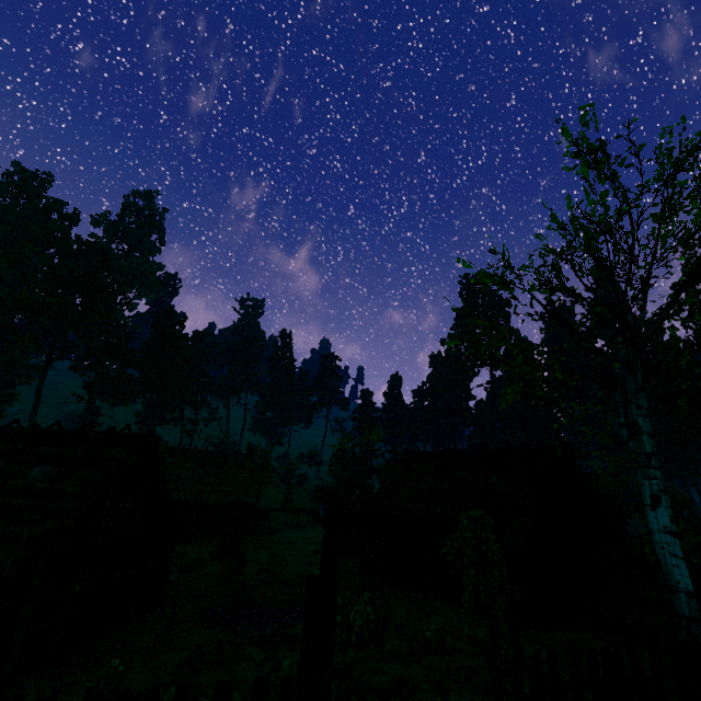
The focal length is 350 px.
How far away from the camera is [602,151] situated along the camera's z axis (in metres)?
10.3

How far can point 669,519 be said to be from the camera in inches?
402

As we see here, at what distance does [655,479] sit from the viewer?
10.6 meters

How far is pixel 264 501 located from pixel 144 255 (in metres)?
60.1

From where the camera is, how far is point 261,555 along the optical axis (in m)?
26.7

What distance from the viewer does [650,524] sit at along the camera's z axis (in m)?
10.5

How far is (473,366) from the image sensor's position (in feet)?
253

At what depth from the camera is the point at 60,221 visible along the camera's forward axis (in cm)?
6669

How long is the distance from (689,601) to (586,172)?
38.7ft

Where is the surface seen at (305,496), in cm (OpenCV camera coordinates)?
(-841, 2704, 6481)

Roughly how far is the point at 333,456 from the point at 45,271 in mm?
60123

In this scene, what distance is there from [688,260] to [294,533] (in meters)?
36.8

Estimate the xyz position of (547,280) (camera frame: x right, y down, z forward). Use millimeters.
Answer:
(8230, -2911, 14672)

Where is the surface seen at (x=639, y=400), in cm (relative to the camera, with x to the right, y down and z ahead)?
(946, 163, 1148)

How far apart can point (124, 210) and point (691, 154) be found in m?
93.0

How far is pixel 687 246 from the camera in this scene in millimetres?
10414

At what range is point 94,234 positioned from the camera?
71625mm
